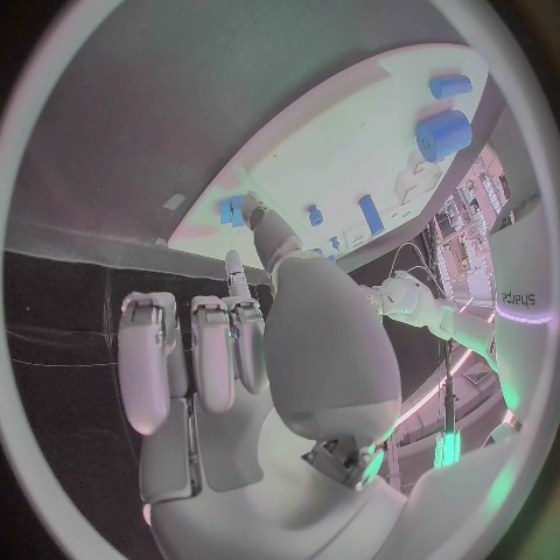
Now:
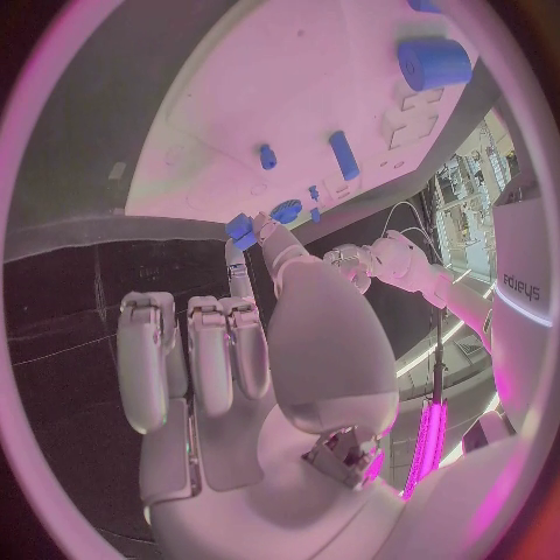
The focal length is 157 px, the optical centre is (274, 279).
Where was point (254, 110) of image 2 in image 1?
[313, 178]
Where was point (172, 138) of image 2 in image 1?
[237, 186]
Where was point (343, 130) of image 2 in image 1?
[370, 194]
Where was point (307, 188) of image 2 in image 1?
[329, 239]
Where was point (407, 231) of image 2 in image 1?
[413, 270]
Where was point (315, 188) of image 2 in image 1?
[336, 239]
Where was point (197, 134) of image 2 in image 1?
[266, 190]
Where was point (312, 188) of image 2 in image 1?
[333, 239]
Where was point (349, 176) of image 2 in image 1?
[375, 233]
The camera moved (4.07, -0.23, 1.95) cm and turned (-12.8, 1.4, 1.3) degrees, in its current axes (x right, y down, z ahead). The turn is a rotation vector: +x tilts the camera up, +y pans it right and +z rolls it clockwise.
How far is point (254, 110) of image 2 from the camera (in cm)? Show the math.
Same point in image 1: (313, 178)
Lens distortion: too large to triangulate
Depth by eye ≈ 8.0 cm
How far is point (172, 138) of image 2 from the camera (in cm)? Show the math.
Same point in image 1: (237, 186)
Lens distortion: too large to triangulate
Depth by eye ≈ 8.4 cm
